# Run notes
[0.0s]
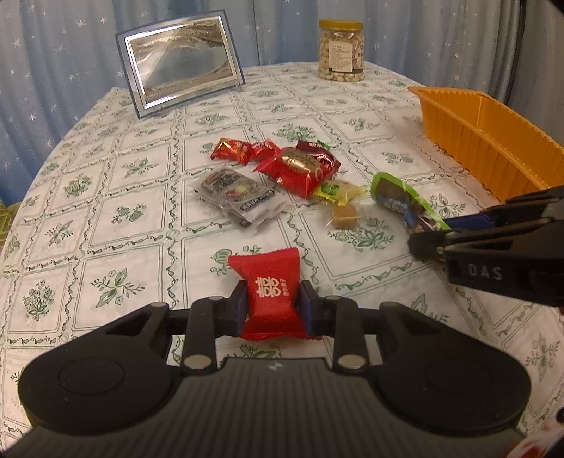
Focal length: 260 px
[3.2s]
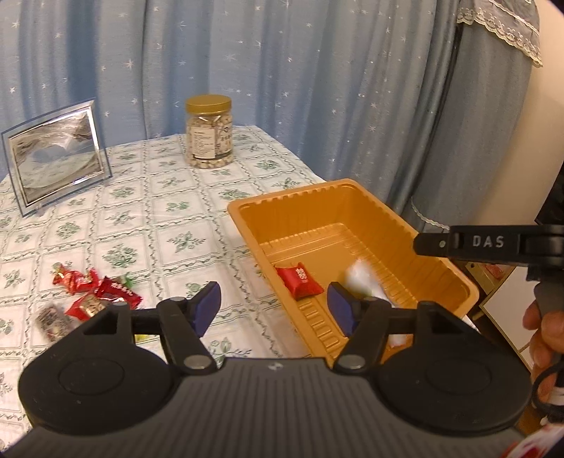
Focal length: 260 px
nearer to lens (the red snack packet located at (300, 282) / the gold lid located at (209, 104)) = the red snack packet
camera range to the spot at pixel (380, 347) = 6.6 centimetres
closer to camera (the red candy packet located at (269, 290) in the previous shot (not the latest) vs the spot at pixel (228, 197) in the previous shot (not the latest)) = the red candy packet located at (269, 290) in the previous shot (not the latest)
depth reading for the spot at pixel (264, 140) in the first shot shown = 31.2 centimetres
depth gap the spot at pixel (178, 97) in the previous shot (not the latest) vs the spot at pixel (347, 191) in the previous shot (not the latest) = 19.6 centimetres
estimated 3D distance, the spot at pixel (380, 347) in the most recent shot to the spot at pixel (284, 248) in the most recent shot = 30.1 centimetres
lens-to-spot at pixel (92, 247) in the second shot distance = 32.1 centimetres
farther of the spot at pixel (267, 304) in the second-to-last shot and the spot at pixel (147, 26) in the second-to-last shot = the spot at pixel (147, 26) in the second-to-last shot
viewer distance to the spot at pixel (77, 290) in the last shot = 25.5 centimetres
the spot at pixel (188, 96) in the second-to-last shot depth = 42.2 centimetres
